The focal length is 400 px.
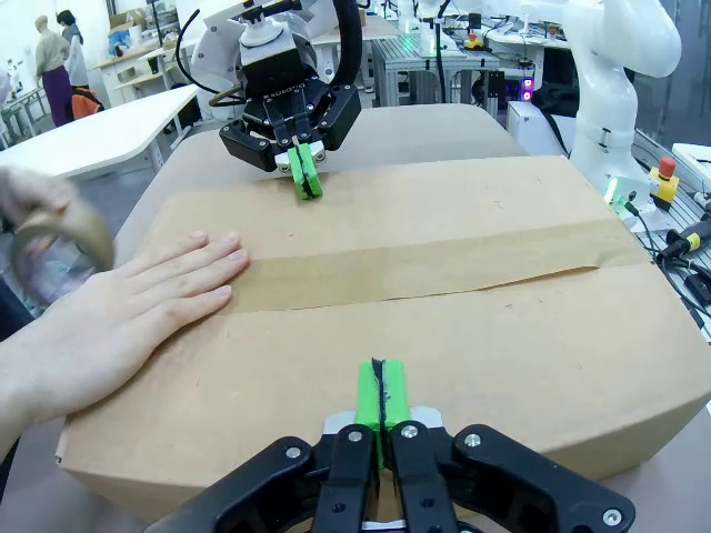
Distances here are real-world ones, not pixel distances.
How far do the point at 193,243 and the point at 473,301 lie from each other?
0.182 meters

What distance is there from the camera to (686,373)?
0.456ft

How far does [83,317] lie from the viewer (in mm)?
194

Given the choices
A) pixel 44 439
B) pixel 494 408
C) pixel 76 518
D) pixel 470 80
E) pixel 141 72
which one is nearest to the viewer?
pixel 494 408

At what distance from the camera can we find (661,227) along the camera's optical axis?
606 millimetres

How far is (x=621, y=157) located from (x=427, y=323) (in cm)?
62.5

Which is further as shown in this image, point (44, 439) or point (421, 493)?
point (44, 439)

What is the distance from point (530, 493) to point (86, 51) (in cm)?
555.0

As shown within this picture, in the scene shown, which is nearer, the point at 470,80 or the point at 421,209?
the point at 421,209

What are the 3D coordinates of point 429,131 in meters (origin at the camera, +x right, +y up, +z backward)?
(0.127, 0.232, -0.633)

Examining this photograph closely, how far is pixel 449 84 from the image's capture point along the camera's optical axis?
76.40 inches

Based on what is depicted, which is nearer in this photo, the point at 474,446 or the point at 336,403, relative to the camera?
the point at 474,446

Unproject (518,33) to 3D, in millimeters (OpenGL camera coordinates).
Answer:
(924, 1329, -1842)

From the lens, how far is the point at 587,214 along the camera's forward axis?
23.3cm

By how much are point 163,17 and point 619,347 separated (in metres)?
4.913

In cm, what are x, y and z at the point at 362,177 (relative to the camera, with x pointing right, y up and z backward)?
(0.8, 7.5, -31.5)

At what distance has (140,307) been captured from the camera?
208 mm

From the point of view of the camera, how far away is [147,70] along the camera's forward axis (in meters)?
3.192

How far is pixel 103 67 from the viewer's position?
3.072 m

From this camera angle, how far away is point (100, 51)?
374.7 cm

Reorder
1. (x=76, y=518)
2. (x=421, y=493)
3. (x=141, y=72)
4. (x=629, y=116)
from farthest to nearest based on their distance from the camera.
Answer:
(x=141, y=72) > (x=629, y=116) > (x=76, y=518) > (x=421, y=493)

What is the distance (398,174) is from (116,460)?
268 mm

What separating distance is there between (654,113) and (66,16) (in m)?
6.099
